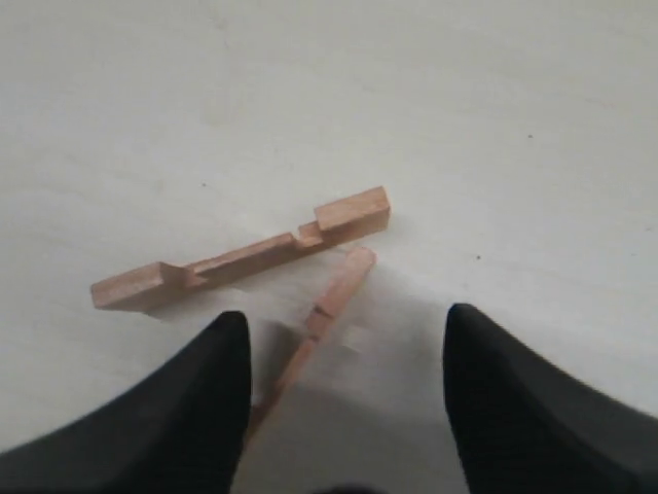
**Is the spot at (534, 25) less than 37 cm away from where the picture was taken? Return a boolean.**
True

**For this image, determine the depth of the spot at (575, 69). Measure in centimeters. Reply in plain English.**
15.9 cm from the camera.

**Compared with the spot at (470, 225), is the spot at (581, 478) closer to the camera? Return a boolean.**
True

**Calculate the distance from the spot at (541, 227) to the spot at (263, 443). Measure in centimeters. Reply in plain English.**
Somewhere around 9.9 cm.

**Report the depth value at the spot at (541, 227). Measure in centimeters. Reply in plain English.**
I'd estimate 14.7 cm.

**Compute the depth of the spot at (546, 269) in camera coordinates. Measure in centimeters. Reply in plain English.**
14.4 cm or so.

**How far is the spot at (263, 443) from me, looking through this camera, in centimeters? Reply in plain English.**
It's roughly 13.8 cm from the lens.

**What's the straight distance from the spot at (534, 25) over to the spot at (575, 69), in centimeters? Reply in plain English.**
Estimated: 2.0 cm.

